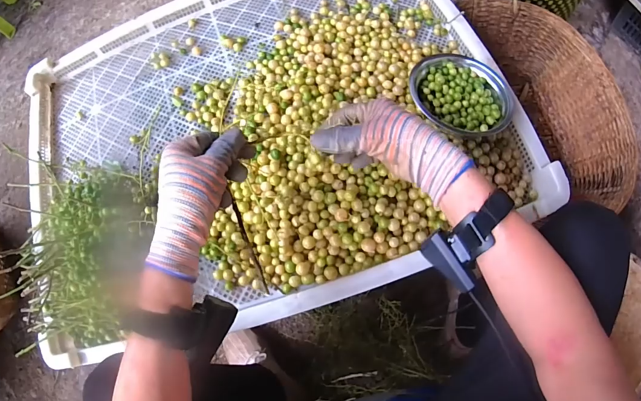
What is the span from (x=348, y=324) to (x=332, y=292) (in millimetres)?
260

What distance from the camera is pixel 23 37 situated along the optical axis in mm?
1115

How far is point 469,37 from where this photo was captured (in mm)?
539

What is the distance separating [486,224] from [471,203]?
0.024 meters

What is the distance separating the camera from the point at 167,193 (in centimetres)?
29.8

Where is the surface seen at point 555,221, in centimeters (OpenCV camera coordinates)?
(25.7, 2.1, 34.4)

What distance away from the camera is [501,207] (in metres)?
0.296

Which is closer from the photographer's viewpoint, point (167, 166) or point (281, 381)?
point (167, 166)

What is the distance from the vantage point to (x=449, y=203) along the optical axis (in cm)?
33.2

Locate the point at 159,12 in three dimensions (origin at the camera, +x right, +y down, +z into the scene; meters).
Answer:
(-0.296, -0.367, 0.601)

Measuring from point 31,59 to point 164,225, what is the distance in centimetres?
141.7

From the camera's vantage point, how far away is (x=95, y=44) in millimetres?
598

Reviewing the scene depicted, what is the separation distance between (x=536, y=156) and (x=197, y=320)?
0.490 metres

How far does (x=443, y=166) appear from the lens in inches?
12.70

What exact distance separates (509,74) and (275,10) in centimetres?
66.1

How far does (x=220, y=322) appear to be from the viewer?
0.325m

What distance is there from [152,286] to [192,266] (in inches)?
1.51

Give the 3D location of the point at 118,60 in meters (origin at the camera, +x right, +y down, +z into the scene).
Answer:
(-0.388, -0.282, 0.616)

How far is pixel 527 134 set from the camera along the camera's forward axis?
1.592ft
